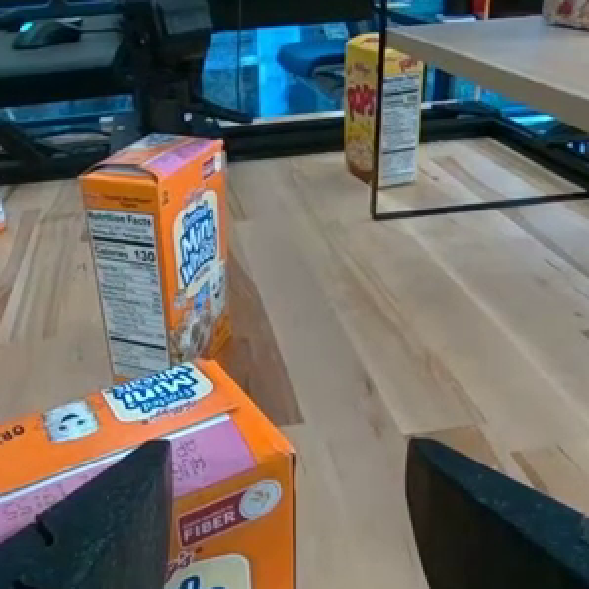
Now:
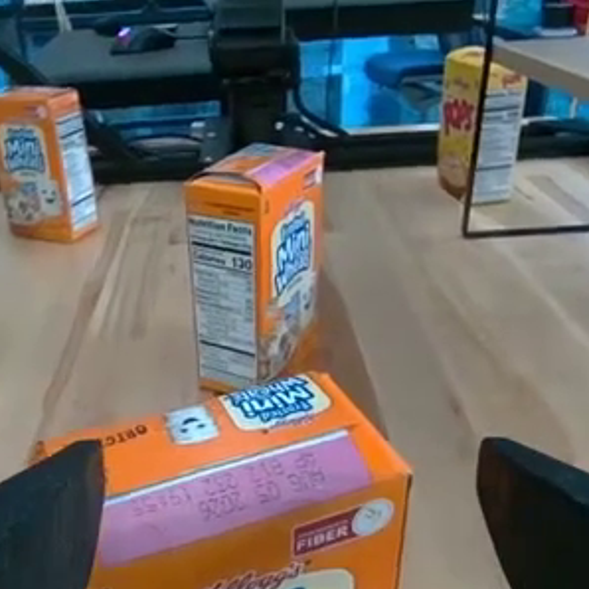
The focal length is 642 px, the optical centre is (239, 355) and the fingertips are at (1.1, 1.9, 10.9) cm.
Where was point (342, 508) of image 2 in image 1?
[227, 494]
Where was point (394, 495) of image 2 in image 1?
[279, 475]
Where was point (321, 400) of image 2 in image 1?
[204, 386]
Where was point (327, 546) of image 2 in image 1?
[216, 533]
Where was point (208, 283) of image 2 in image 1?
[113, 278]
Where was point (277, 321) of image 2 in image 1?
[187, 311]
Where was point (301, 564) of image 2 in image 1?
[191, 553]
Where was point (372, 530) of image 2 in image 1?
[262, 513]
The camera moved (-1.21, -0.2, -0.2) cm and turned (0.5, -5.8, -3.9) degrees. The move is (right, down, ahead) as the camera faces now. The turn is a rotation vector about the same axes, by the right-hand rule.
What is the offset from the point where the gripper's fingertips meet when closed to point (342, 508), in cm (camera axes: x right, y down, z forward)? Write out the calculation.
In image 1: (227, 494)
Lens distortion: small
With the camera's turn undone = (227, 494) rotated by (-0.5, 5.8, 3.9) degrees = (282, 501)
Parallax in x = 282 − 342 = -60 px
Pixels from centre = 282 − 239 = 43 px
Depth = (focal length × move right − pixels from centre × move ahead) ÷ parallax = (642 × (-1.21) − 43 × (-0.2)) ÷ (-60) = (-776.82 − (-8.6)) ÷ (-60) = -768.22 ÷ (-60) = 12.8 cm
Right of the camera = (x − centre x) × depth ÷ focal length = (342 − 239) × 12.8 ÷ 642 = 2.1 cm
Down from the camera = (y − centre y) × depth ÷ focal length = (508 − 355) × 12.8 ÷ 642 = 3.1 cm
From the fingertips = (right, down, depth) − fingertips = (2.1, 3.1, 12.8) − (1.1, 1.9, 10.9) = (1.0, 1.2, 1.9) cm
Between the fingers? no
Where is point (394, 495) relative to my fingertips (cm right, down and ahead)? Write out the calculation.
In image 1: (279, 475)
Lens distortion: small
With the camera's turn undone = (279, 475) rotated by (-0.5, 5.8, 3.9) degrees = (336, 487)
Parallax in x = 336 − 394 = -58 px
Pixels from centre = 336 − 239 = 97 px
Depth = (focal length × move right − pixels from centre × move ahead) ÷ parallax = (642 × (-1.21) − 97 × (-0.2)) ÷ (-58) = (-776.82 − (-19.4)) ÷ (-58) = -757.42 ÷ (-58) = 13.1 cm
Right of the camera = (x − centre x) × depth ÷ focal length = (394 − 239) × 13.1 ÷ 642 = 3.2 cm
Down from the camera = (y − centre y) × depth ÷ focal length = (495 − 355) × 13.1 ÷ 642 = 2.9 cm
From the fingertips = (right, down, depth) − fingertips = (3.2, 2.9, 13.1) − (1.1, 1.9, 10.9) = (2.1, 1.0, 2.2) cm
Between the fingers? no
